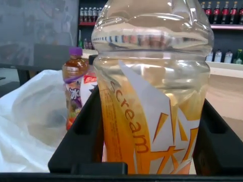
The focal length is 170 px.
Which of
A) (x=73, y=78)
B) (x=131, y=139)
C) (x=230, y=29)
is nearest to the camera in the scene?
(x=131, y=139)

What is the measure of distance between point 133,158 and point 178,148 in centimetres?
2.3

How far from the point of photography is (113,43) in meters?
0.082

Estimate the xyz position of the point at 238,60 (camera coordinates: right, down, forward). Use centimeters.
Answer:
(120.8, -31.6, 164.2)

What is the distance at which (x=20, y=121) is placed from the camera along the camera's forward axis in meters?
0.381

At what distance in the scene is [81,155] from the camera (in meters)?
0.071

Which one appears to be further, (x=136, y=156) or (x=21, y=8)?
(x=21, y=8)

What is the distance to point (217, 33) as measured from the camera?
5.733 ft

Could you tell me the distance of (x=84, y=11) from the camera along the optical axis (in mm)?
2207

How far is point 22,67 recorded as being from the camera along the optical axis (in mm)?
675

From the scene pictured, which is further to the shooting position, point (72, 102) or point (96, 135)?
point (72, 102)

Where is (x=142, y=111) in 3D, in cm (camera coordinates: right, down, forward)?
(0.9, 0.9, 7.6)

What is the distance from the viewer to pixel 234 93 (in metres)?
0.525

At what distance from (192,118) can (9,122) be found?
37.2 centimetres

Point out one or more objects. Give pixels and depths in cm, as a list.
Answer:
- bottle [151,75]: 7.3 cm

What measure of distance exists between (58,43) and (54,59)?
0.060m

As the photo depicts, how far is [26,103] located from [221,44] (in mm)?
1987

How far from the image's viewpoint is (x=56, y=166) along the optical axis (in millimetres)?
67
